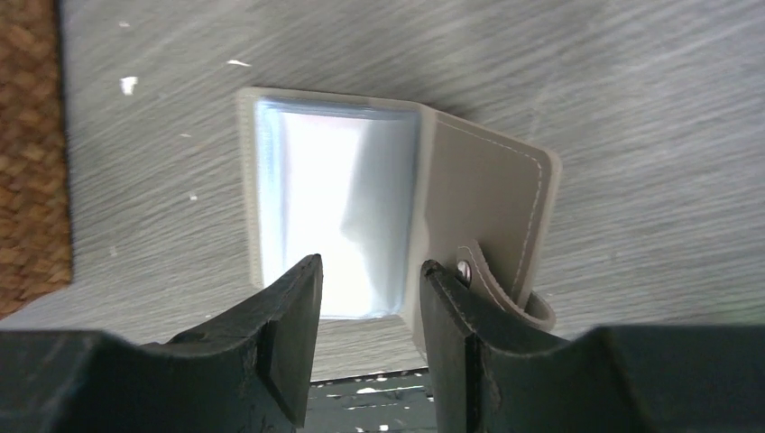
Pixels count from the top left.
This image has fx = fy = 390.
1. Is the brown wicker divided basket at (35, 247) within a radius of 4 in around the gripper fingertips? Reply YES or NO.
NO
